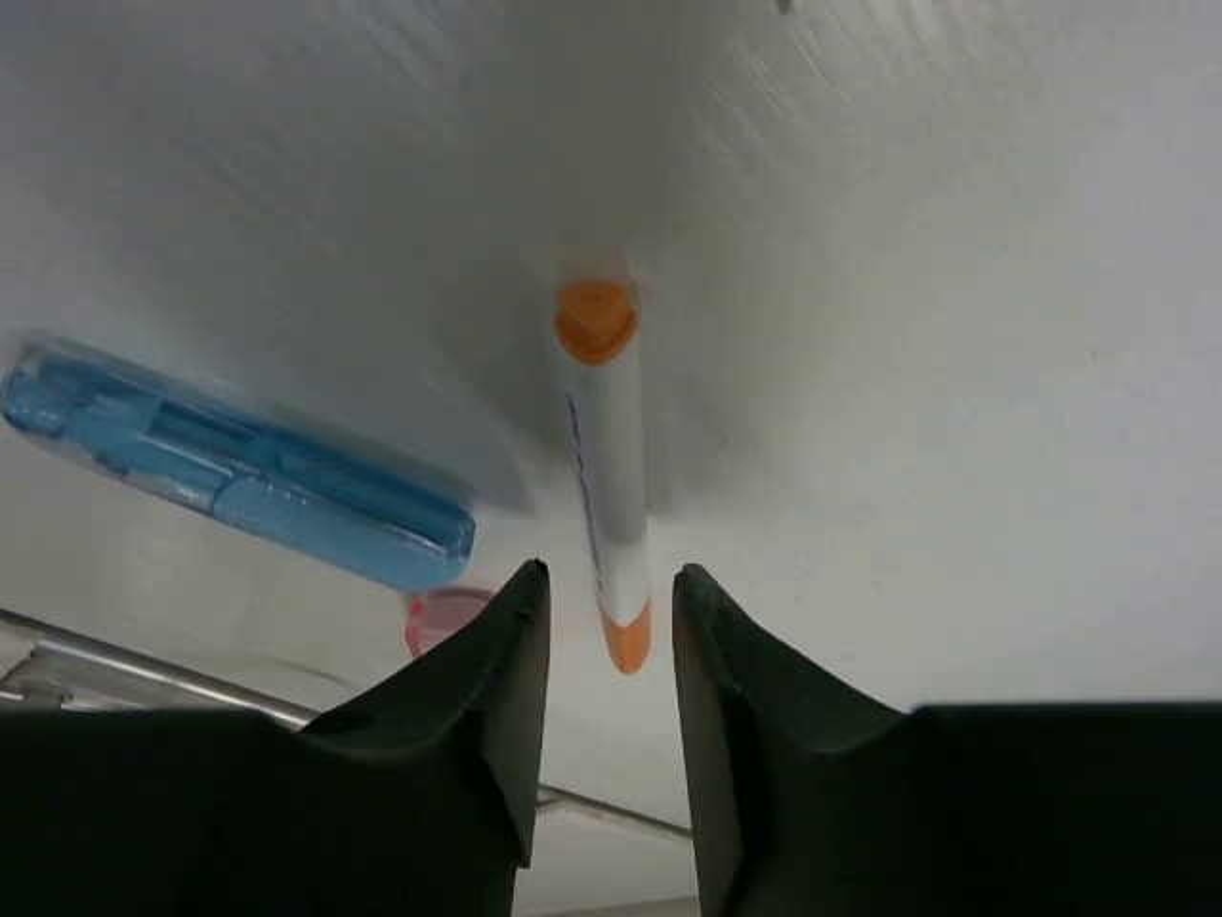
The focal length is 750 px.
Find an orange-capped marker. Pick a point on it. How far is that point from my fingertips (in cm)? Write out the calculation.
Where the fingertips would meet: at (610, 577), depth ≈ 14.9 cm
Orange-capped marker: at (596, 319), depth ≈ 10.9 cm
Forward = object depth − fingertip depth = 10.9 − 14.9 = -4.0 cm
Right of the fingertips ≈ -0.1 cm
Down from the fingertips ≈ -4.3 cm
Straight-line distance = √(forward² + right² + down²) = √((-4.0)² + (-0.1)² + (-4.3)²) = 5.9 cm
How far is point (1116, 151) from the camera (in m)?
0.096
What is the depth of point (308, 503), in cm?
14.2
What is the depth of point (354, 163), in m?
0.098
